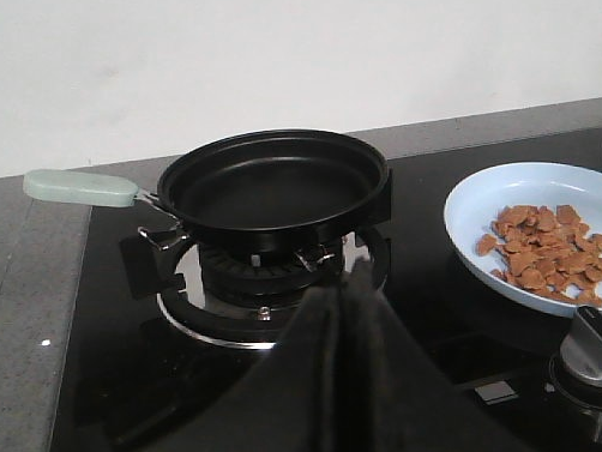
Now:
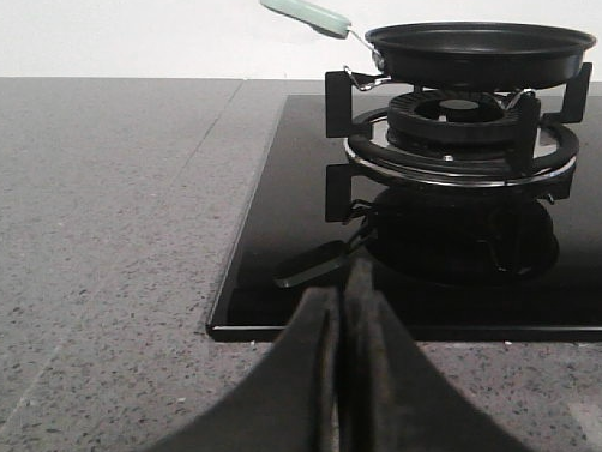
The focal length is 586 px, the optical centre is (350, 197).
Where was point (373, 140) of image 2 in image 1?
[186, 290]
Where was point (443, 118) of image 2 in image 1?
[254, 259]
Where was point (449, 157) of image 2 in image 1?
[264, 310]
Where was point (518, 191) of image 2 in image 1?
hidden
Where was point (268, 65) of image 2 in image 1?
[66, 156]
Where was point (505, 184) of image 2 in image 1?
hidden
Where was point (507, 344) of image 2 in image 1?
out of view
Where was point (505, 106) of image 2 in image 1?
[310, 261]
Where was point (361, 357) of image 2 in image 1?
on the gripper
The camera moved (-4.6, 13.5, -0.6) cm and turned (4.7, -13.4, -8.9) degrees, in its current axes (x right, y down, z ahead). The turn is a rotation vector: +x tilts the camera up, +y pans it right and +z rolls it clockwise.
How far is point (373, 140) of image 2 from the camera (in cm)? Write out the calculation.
In image 1: (186, 290)
Lens distortion: small
Without the rotation = (186, 290) rotated by (-4.7, 13.4, 8.9) degrees = (310, 320)
Shift in y = 320 − 140 = 180 px
Pixels from centre = 320 − 197 = 123 px
Depth = (focal length × move down − pixels from centre × move ahead) / shift = (586 × 13.5 − 123 × (-0.6)) / 180 = (7911 − (-73.8)) / 180 = 7984.8 / 180 = 44.4 cm
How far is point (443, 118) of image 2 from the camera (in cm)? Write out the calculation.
In image 1: (254, 259)
Lens distortion: small
Without the rotation = (254, 259) rotated by (-4.7, 13.4, 8.9) degrees = (379, 302)
Shift in y = 302 − 118 = 184 px
Pixels from centre = 302 − 197 = 105 px
Depth = (focal length × move down − pixels from centre × move ahead) / shift = (586 × 13.5 − 105 × (-0.6)) / 184 = (7911 − (-63)) / 184 = 7974 / 184 = 43.3 cm
